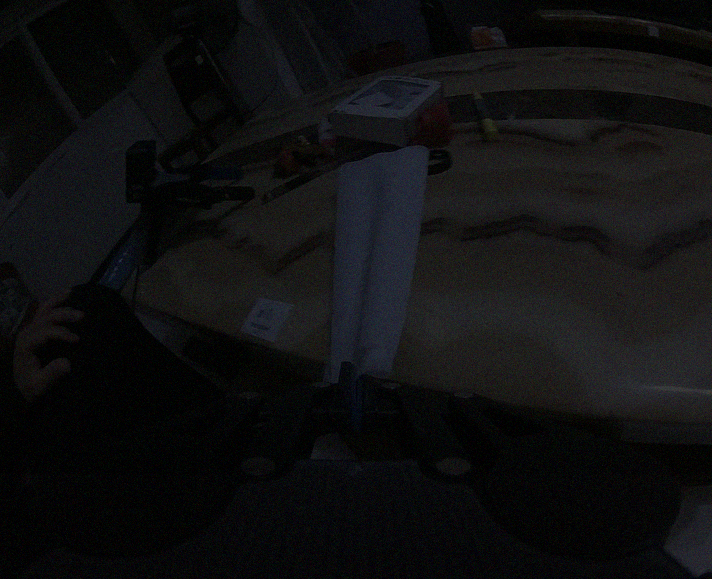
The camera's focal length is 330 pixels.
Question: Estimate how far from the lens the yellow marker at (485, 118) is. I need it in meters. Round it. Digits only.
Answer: 0.30

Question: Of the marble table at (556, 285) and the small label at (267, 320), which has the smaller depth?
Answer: marble table

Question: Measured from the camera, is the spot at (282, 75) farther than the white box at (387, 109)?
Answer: Yes

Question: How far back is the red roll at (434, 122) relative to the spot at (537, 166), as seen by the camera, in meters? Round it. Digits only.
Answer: 0.05

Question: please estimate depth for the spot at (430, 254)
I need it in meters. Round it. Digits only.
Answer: 0.23

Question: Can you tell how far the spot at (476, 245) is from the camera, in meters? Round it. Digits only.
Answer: 0.21

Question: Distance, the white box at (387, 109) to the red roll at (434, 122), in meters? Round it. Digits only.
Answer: 0.05

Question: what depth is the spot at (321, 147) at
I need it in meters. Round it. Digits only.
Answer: 0.39

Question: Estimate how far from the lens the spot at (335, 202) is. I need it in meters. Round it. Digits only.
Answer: 0.32

